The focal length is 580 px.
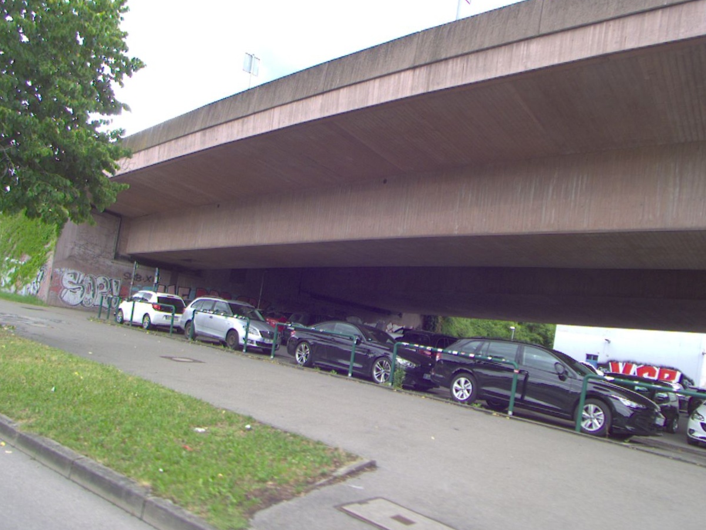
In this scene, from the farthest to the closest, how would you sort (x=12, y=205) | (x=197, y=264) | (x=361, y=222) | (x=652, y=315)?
(x=197, y=264) > (x=652, y=315) > (x=361, y=222) > (x=12, y=205)

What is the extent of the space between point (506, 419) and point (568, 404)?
3.83ft

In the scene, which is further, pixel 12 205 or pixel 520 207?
pixel 520 207

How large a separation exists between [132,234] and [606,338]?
124 feet

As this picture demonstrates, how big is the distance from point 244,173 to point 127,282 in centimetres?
1494

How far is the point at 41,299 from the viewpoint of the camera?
30.5 meters

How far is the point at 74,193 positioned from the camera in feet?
36.5

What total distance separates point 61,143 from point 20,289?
88.9 ft

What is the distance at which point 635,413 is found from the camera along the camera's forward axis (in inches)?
382

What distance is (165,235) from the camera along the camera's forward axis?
97.5 ft

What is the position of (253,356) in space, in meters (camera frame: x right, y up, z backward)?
(-2.75, -2.45, -15.93)

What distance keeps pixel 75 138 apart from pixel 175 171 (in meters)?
12.3

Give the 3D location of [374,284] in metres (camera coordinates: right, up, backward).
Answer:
(1.33, -1.13, -34.96)

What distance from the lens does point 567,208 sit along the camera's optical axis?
15150 mm

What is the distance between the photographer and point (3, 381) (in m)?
6.86

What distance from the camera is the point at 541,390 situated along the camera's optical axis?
10.8m

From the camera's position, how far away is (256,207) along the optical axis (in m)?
24.3

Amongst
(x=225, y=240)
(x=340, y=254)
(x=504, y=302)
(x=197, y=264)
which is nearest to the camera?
(x=340, y=254)

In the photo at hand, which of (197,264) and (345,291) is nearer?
(197,264)

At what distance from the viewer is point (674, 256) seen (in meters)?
15.5

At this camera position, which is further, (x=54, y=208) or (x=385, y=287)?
(x=385, y=287)

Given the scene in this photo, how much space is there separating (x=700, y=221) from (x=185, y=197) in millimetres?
20408

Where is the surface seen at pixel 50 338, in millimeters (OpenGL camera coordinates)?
(-7226, -1695, -13758)
